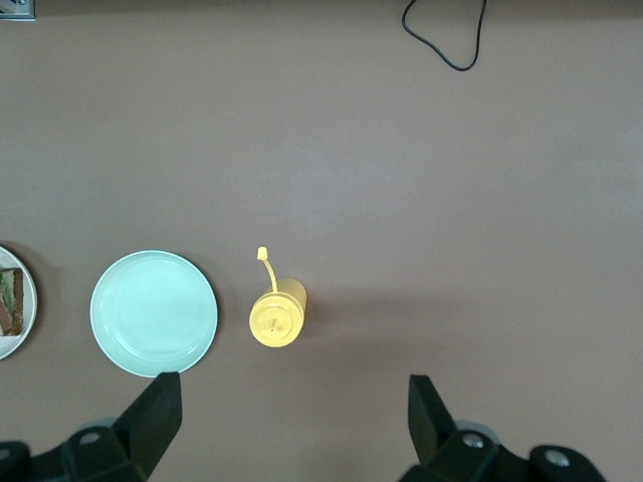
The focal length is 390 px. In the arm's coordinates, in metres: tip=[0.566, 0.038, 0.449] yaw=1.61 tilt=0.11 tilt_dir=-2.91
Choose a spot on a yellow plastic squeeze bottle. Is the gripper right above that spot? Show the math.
Yellow plastic squeeze bottle: at (277, 311)
Spot straight below the gripper: (320, 278)
Gap right in the image ≈ -0.046 m
Gap up in the image ≈ -0.020 m
Image right, in the arm's axes = (cos(yaw), sin(yaw)) = (cos(1.61), sin(1.61)) = (-0.039, 0.999)
Image up, in the arm's axes = (-sin(yaw), cos(yaw)) = (-0.999, -0.039)
Move = gap right * image right + gap up * image up = -0.046 * (-0.039, 0.999) + (-0.020) * (-0.999, -0.039) = (0.022, -0.045) m
Goal = tip + move = (0.566, 0.038) + (0.022, -0.045) = (0.588, -0.007) m
Length of the move = sqrt(0.022^2 + (-0.045)^2) = 0.050 m
Lined up (within 0.02 m)? 0.050 >= 0.02, so no
